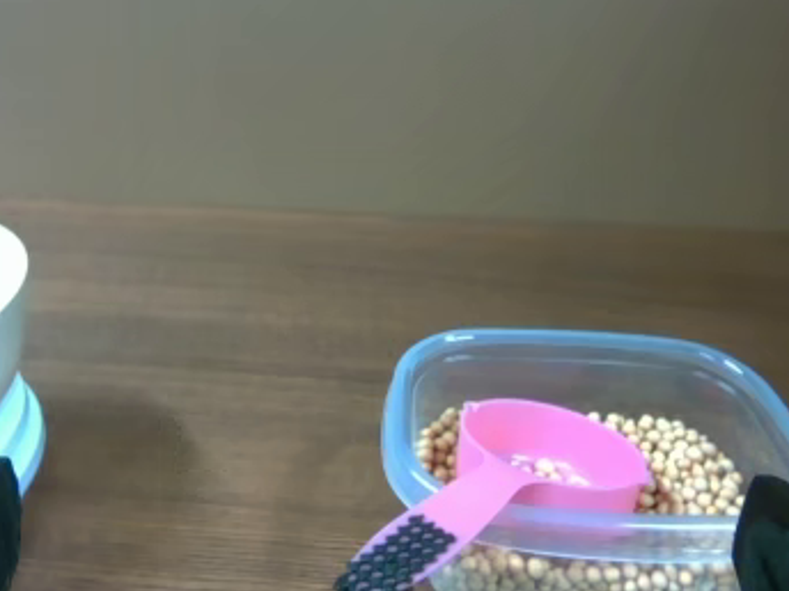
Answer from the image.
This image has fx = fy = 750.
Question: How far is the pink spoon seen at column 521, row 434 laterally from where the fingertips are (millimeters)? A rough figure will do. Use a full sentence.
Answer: The side-to-side move that centers the gripper on the pink spoon seen at column 521, row 434 is 61 mm right.

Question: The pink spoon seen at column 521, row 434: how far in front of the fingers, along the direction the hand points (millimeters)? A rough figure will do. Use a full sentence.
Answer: Looking down the gripper's axis, the fingertips are behind the pink spoon seen at column 521, row 434 by 188 mm.

